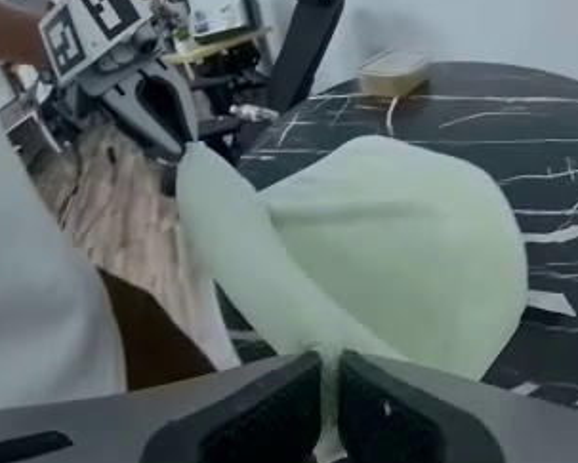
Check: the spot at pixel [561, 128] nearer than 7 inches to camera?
No
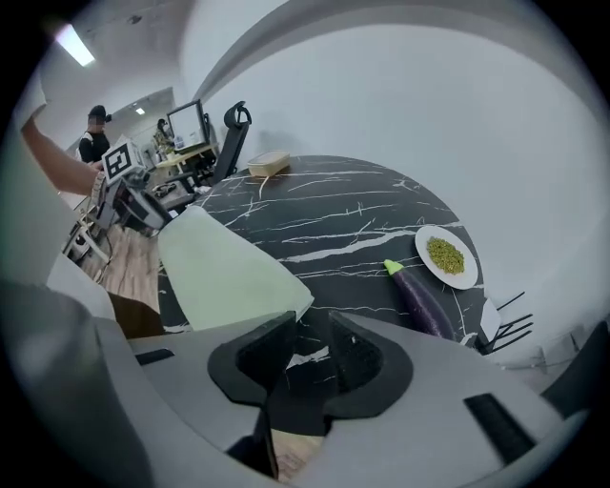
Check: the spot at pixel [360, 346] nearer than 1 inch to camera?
No
